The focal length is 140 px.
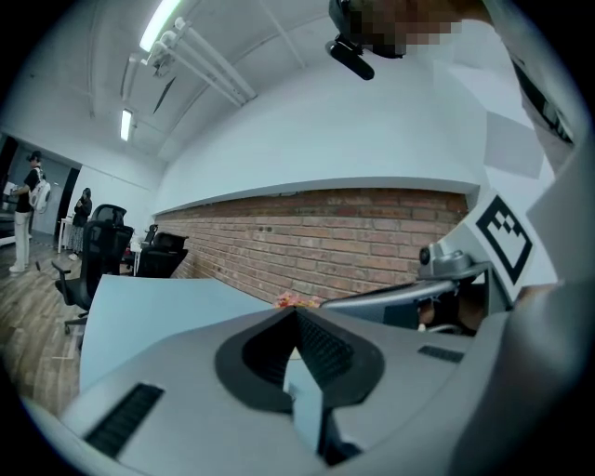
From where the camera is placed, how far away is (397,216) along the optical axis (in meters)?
0.56

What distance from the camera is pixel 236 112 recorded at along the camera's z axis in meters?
1.35

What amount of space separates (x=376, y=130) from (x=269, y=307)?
42.29 inches

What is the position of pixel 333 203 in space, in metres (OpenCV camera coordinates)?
(0.191, -0.184, 0.722)

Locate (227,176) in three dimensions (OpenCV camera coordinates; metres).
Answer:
(-0.567, -0.497, 1.014)

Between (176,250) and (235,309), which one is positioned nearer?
(235,309)

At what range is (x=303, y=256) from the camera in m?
0.74

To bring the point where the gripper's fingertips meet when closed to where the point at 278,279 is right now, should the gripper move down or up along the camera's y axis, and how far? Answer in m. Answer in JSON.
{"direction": "down", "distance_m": 0.188}

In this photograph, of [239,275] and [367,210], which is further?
[239,275]

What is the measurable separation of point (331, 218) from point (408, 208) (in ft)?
1.25

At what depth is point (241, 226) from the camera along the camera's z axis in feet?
3.35

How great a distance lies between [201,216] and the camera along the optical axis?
139.1cm

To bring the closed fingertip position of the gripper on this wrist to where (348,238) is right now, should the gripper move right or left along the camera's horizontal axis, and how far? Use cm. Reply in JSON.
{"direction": "right", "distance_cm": 23.7}

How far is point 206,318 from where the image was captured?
0.46 meters

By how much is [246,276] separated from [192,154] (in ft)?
7.42

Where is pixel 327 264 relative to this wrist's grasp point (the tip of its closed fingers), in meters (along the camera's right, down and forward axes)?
(0.141, 0.080, 0.566)

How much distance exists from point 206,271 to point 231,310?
758 millimetres

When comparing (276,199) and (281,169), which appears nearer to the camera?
(281,169)

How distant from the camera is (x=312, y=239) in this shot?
73.9cm

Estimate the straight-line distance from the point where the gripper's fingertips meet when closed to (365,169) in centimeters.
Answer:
61.2

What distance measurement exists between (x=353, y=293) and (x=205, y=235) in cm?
137.4

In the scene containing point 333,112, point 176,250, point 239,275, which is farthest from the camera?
point 176,250

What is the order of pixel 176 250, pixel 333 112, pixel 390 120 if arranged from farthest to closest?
pixel 176 250 > pixel 333 112 > pixel 390 120

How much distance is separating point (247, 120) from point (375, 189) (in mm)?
1376

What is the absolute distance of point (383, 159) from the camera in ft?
1.64

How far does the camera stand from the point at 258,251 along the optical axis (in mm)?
891

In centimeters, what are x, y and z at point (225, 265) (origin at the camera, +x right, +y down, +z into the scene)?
(-56.8, 22.1, 102.6)
